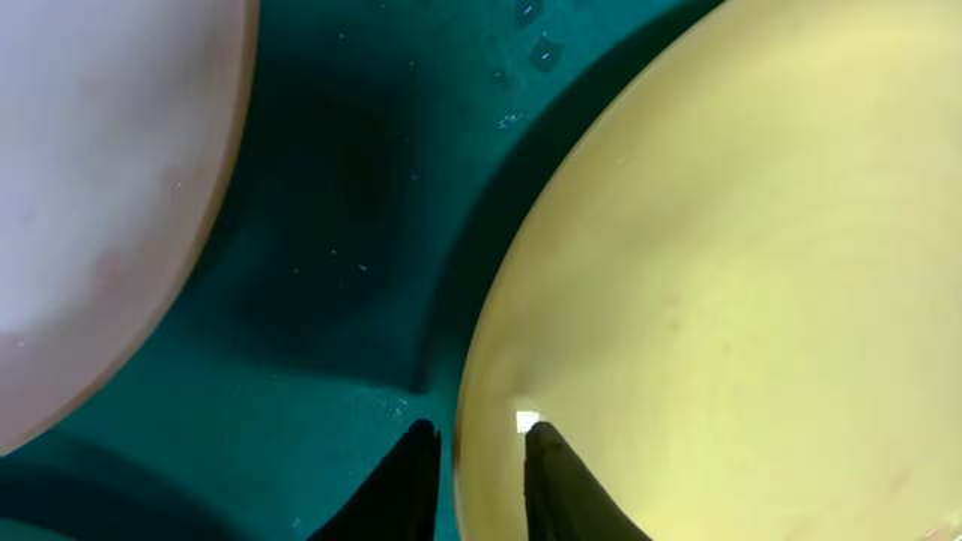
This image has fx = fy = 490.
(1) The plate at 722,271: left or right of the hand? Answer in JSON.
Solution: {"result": "right"}
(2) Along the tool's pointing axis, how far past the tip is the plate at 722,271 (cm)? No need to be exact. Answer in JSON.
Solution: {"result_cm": 2}
